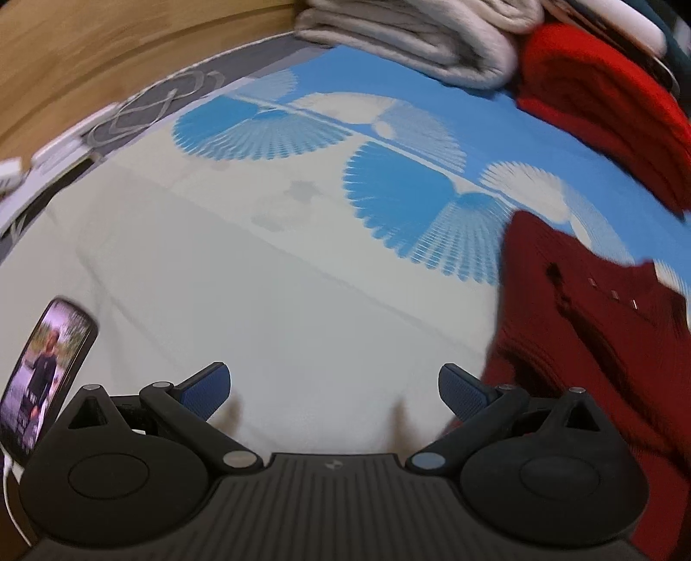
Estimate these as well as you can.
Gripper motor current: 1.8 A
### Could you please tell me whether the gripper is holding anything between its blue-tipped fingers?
No, it's empty.

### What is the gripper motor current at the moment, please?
It is 1.8 A.

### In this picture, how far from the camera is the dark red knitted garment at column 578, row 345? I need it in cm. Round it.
approximately 20 cm

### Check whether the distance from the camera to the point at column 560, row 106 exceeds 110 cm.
no

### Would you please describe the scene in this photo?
A black gripper with blue fingertips is held open over a surface covered with a white and blue patterned sheet. A dark red garment lies on the right, with folded beige and bright red fabrics towards the back. A lit phone and some white cables are on the left, near a wooden panel.

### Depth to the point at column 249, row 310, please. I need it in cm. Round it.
approximately 24 cm

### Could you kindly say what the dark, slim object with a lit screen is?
A smartphone.

